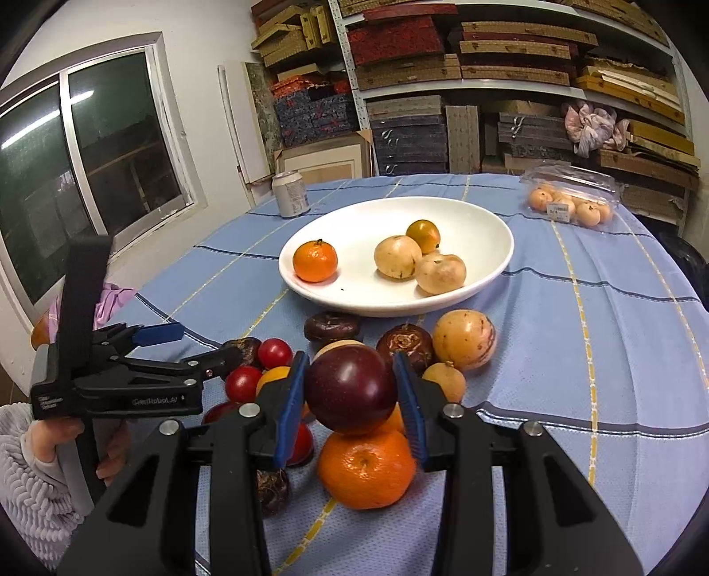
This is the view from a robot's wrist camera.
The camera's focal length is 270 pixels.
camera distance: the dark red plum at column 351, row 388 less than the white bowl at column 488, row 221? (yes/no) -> yes
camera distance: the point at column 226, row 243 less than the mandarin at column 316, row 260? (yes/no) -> no
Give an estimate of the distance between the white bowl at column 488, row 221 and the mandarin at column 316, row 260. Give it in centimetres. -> Roughly 21.0 cm in a straight line.
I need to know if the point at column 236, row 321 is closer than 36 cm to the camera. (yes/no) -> yes
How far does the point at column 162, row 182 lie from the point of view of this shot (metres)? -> That's 1.144 m.
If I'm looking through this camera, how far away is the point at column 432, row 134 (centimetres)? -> It's 117.1 cm away.
